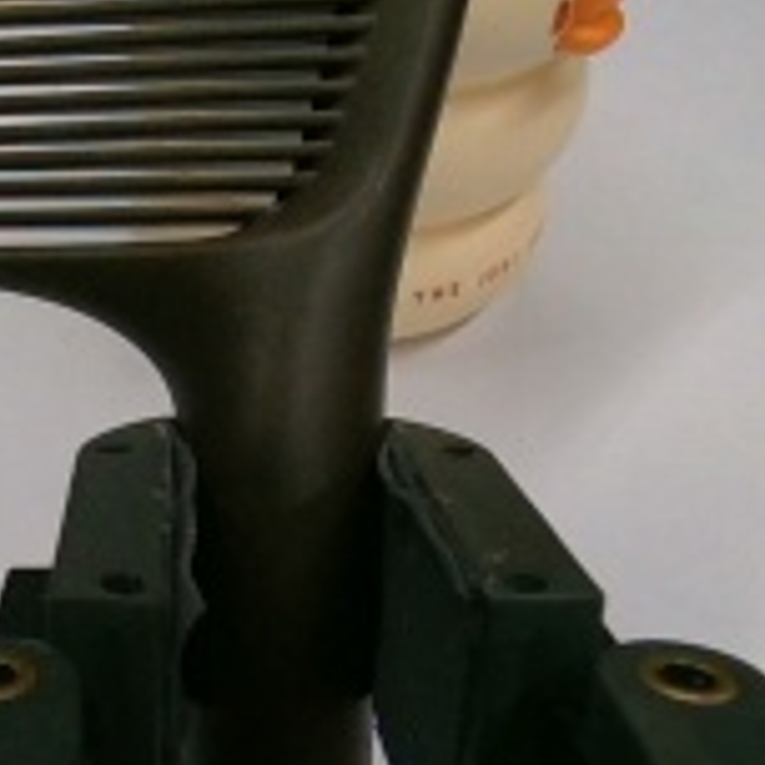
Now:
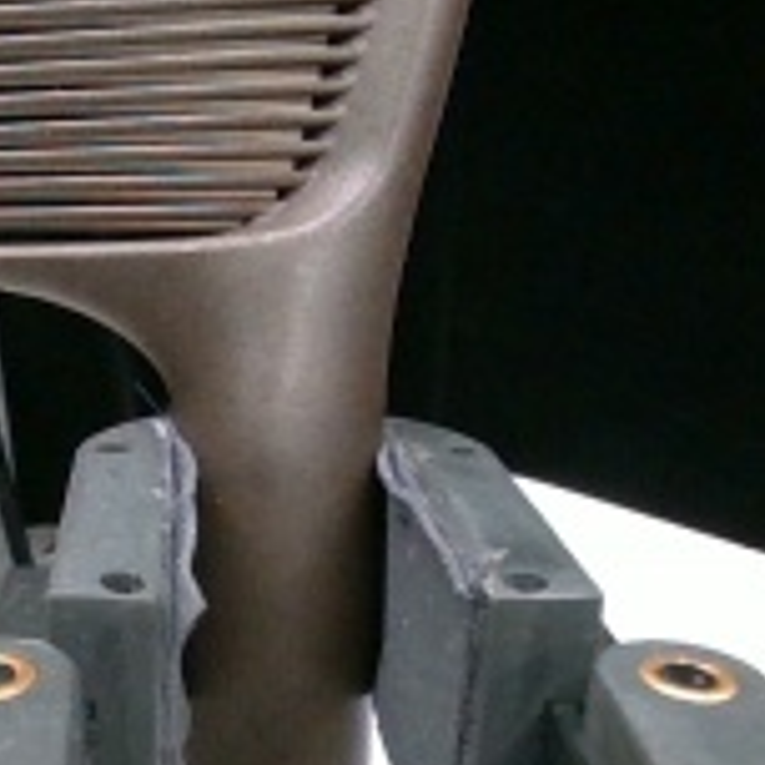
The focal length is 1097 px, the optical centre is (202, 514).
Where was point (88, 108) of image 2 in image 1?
moved
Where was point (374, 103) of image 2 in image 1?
moved
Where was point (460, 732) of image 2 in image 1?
on the gripper
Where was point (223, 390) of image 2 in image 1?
moved
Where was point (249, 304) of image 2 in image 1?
moved
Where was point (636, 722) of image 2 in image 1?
on the gripper
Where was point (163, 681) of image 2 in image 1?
on the gripper
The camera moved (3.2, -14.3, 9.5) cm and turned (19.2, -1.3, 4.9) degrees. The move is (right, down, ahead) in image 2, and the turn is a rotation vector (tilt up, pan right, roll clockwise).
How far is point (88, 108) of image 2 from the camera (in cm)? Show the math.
In image 1: it moved, so can't triangulate
Depth by eye ≈ 9.8 cm
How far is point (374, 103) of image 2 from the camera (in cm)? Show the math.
In image 1: it moved, so can't triangulate
Depth by eye ≈ 9.5 cm
